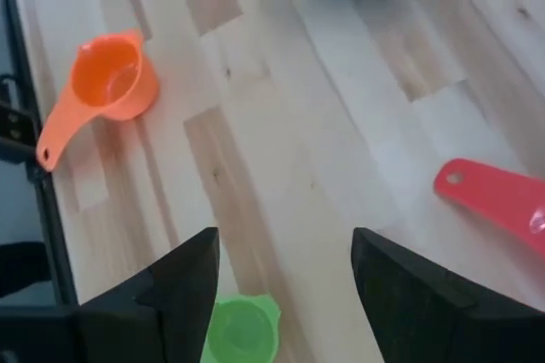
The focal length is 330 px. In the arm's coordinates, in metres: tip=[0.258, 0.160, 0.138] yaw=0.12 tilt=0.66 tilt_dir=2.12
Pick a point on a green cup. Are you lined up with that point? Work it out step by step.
Green cup: at (242, 332)
Where the gripper would land, going straight down: (330, 256)
Offset right in the picture ≈ -0.060 m
Offset up in the picture ≈ -0.052 m
Picture right, in the arm's axes = (cos(yaw), sin(yaw)) = (cos(0.12), sin(0.12)) = (0.993, 0.120)
Picture up, in the arm's axes = (-sin(yaw), cos(yaw)) = (-0.120, 0.993)
Move = offset right · picture right + offset up · picture up = -0.060 · (0.993, 0.120) + (-0.052) · (-0.120, 0.993) = (-0.053, -0.059) m
Target = tip + move = (0.258, 0.160) + (-0.053, -0.059) = (0.205, 0.101) m
Length of the move = √((-0.053)² + (-0.059)²) = 0.079 m
Lined up (within 0.02 m)? 0.079 ≥ 0.02, so no
